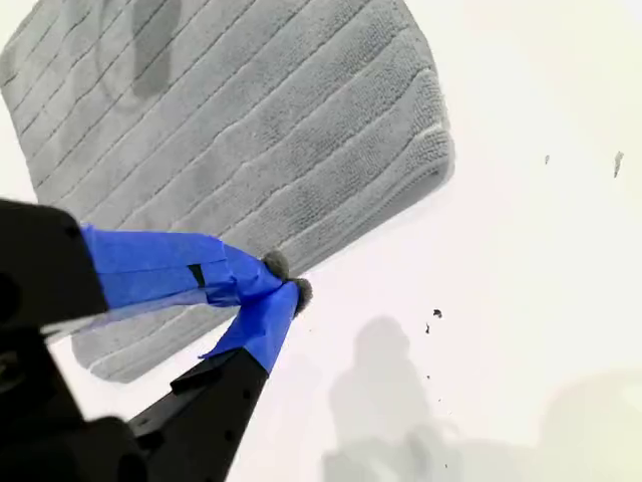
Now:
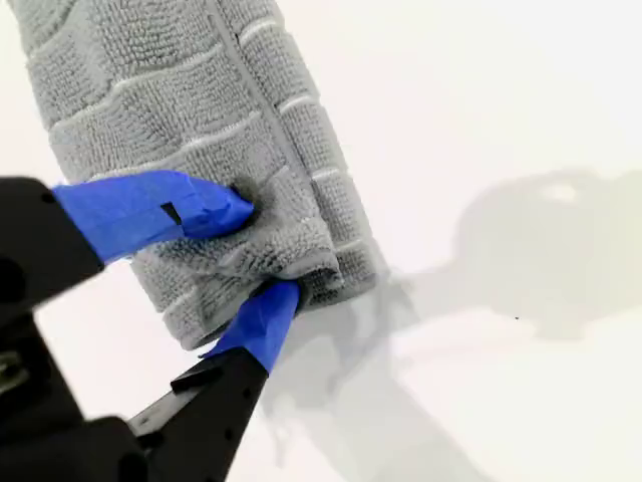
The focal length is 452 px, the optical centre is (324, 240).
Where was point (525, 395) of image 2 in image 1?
[328, 428]
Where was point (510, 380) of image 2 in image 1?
[319, 413]
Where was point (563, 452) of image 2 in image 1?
out of view
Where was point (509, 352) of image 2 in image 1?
[319, 389]
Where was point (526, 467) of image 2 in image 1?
out of view
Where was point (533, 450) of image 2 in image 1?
out of view
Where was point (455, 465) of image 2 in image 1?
out of view
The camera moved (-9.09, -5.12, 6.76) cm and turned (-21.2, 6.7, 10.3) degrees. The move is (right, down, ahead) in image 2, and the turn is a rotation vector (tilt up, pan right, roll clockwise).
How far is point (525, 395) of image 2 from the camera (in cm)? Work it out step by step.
In image 1: (328, 428)
Lens distortion: small
Corrected for the turn = (328, 428) rotated by (21.2, -6.7, -10.3) degrees = (293, 253)
Parallax in x = 293 - 525 = -232 px
Pixels from centre = 293 - 324 = -31 px
Depth = (focal length · move right - pixels from centre · move ahead) / parallax = (452 · (-9.09) - (-31) · 6.76) / (-232) = (-4108.68 - (-209.56)) / (-232) = -3899.12 / (-232) = 16.8 cm
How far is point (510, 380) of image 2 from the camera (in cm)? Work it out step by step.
In image 1: (319, 413)
Lens distortion: small
Corrected for the turn = (319, 413) rotated by (21.2, -6.7, -10.3) degrees = (282, 242)
Parallax in x = 282 - 510 = -228 px
Pixels from centre = 282 - 324 = -42 px
Depth = (focal length · move right - pixels from centre · move ahead) / parallax = (452 · (-9.09) - (-42) · 6.76) / (-228) = (-4108.68 - (-283.92)) / (-228) = -3824.76 / (-228) = 16.8 cm
